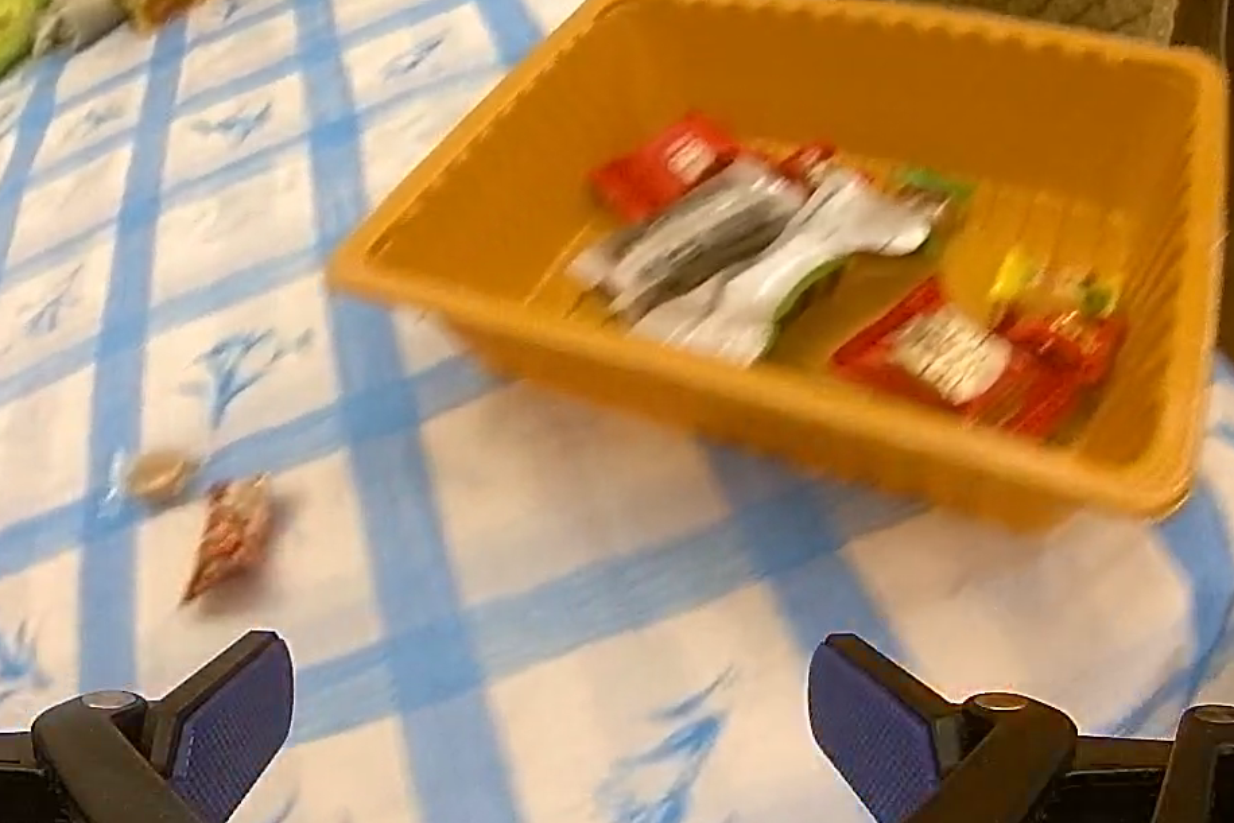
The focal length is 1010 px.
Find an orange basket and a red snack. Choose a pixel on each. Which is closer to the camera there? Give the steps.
Orange basket: at (1089, 147), depth: about 34.6 cm
Red snack: at (639, 183), depth: about 40.9 cm
Depths: 34.6 < 40.9
Answer: orange basket
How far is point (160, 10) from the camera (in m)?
0.739
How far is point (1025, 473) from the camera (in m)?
0.222
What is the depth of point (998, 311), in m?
0.329
